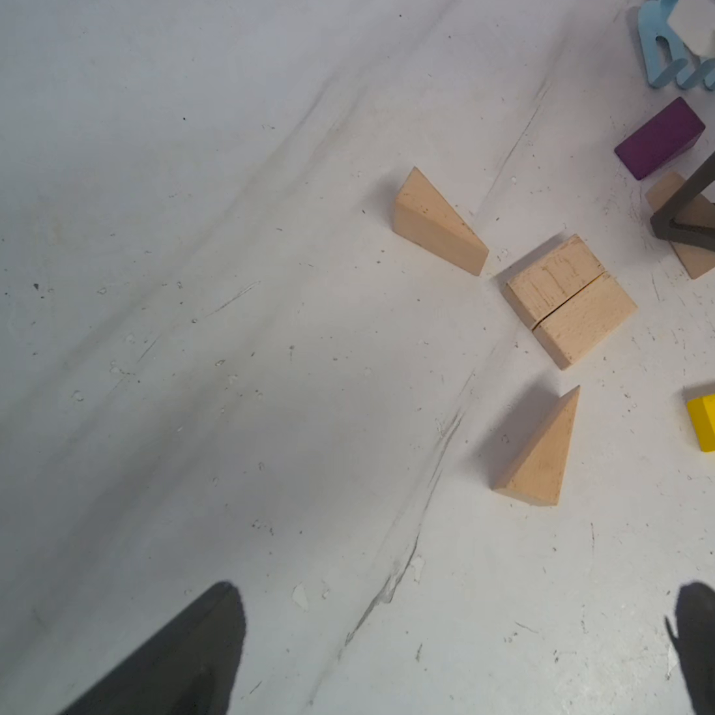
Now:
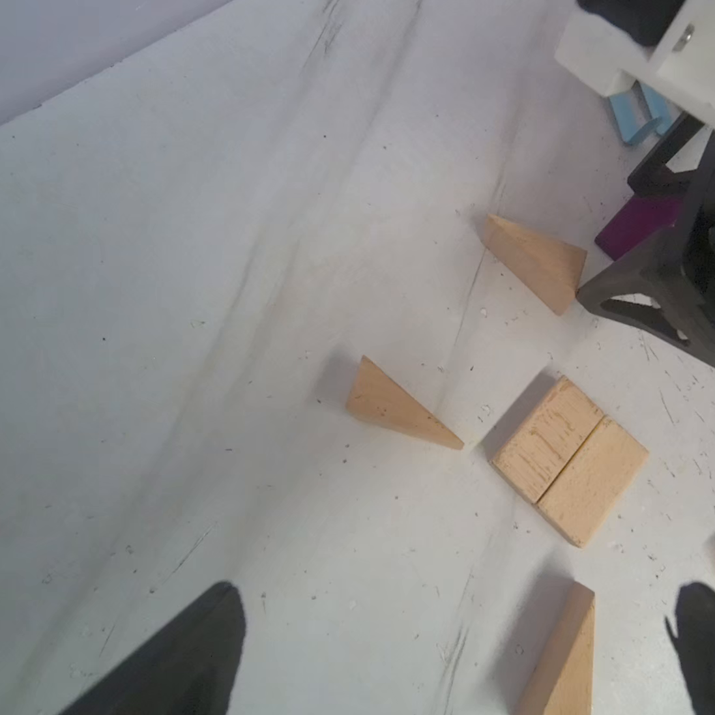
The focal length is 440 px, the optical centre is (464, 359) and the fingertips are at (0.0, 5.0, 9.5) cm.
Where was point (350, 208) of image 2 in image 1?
[413, 74]
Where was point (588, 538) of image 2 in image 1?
[577, 359]
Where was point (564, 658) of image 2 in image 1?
[546, 428]
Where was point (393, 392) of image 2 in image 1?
[436, 199]
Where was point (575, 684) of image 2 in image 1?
[554, 446]
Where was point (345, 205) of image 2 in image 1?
[409, 71]
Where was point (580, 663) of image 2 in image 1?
[560, 431]
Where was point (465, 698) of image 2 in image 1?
[453, 465]
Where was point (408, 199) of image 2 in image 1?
[463, 80]
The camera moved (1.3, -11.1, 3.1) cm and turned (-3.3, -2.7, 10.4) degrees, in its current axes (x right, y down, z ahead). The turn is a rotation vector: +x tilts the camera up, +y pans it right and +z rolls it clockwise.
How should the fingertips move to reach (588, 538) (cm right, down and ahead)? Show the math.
Same point in image 1: (577, 359)
Lens distortion: small
Without the rotation = (577, 359) rotated by (3.3, 2.7, -10.4) degrees = (595, 311)
Parallax in y = 311 − 538 = -227 px
Pixels from centre = 311 − 359 = -48 px
Depth = (focal length × move down − pixels from centre × move ahead) / parallax = (440 × (-11.1) − (-48) × 3.1) / (-227) = (-4884 − (-148.8)) / (-227) = -4735.2 / (-227) = 20.9 cm
Right of the camera ≈ 5.9 cm
Down from the camera ≈ 8.0 cm
From the fingertips = (right, down, depth) − fingertips = (5.9, 8.0, 20.9) − (0.0, 5.0, 9.5) = (5.9, 3.0, 11.4) cm
Between the fingers? no
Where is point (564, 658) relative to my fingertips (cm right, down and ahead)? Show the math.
Same point in image 1: (546, 428)
Lens distortion: small
Without the rotation = (546, 428) rotated by (3.3, 2.7, -10.4) degrees = (576, 385)
Parallax in y = 385 − 658 = -273 px
Pixels from centre = 385 − 359 = 26 px
Depth = (focal length × move down − pixels from centre × move ahead) / parallax = (440 × (-11.1) − 26 × 3.1) / (-273) = (-4884 − 80.6) / (-273) = -4964.6 / (-273) = 18.2 cm
Right of the camera ≈ 4.2 cm
Down from the camera ≈ 11.6 cm
From the fingertips = (right, down, depth) − fingertips = (4.2, 11.6, 18.2) − (0.0, 5.0, 9.5) = (4.2, 6.6, 8.7) cm
Between the fingers? no
